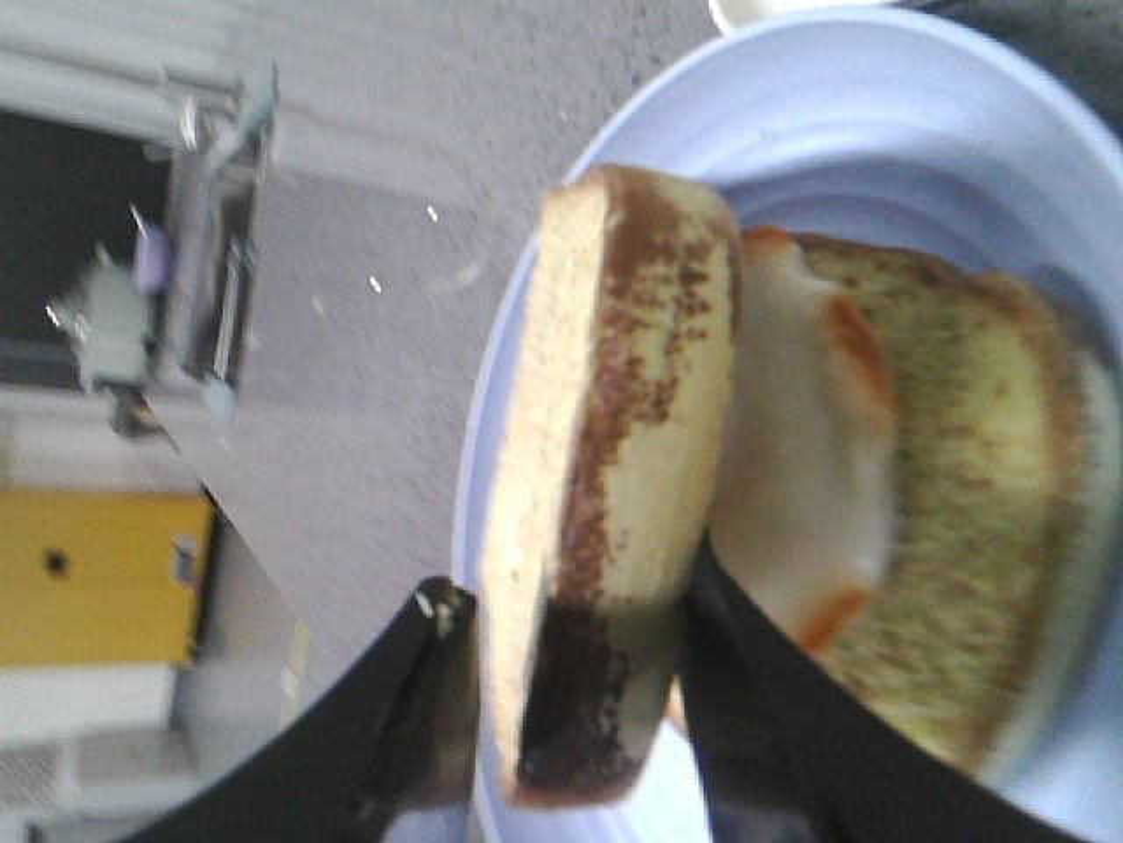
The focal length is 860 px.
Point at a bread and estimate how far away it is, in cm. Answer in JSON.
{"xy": [602, 487], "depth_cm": 10.0}
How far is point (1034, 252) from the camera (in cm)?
16.0
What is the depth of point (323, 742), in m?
0.076
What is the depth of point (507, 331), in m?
0.275
